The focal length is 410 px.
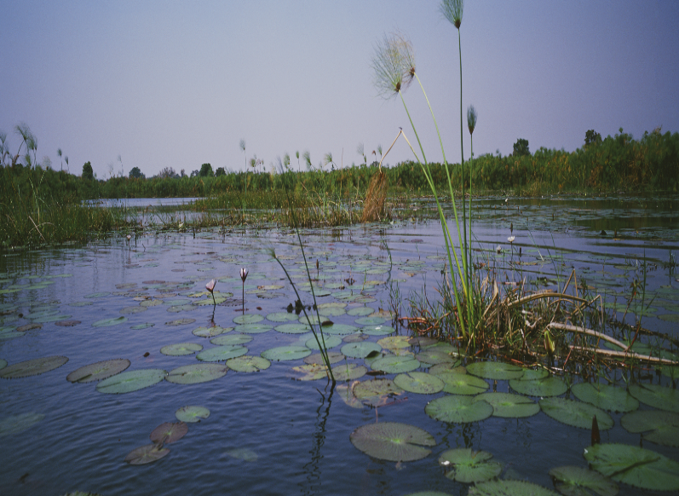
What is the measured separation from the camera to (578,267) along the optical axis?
4065 millimetres

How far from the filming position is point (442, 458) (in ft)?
4.45

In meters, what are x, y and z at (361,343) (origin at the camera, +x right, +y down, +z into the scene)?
(0.13, 0.56, 2.38)

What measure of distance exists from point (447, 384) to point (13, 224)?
24.0 feet

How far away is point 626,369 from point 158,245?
6597 mm

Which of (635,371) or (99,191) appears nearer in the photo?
(635,371)

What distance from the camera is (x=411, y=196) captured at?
60.7 feet

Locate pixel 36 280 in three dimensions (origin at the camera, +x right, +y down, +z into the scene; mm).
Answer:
(-3026, 327, 4091)

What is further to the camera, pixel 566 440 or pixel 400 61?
pixel 400 61

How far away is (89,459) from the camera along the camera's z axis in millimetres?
1380

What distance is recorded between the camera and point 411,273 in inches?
161

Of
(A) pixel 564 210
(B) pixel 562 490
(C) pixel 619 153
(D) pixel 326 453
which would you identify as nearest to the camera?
(B) pixel 562 490

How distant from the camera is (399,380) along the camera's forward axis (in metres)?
1.92

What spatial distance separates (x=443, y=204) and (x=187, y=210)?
8.88m

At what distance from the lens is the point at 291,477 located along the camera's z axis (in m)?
1.30

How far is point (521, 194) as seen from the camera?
708 inches

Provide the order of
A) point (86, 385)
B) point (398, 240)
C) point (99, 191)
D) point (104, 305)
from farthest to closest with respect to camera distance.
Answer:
point (99, 191), point (398, 240), point (104, 305), point (86, 385)

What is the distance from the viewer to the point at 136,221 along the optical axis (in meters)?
9.96

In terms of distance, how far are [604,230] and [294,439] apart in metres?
6.26

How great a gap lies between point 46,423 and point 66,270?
3.61 m

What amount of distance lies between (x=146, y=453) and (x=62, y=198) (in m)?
9.26

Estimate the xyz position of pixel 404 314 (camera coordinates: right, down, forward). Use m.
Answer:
(0.46, 0.47, 2.89)

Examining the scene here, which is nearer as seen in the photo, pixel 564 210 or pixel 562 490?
pixel 562 490
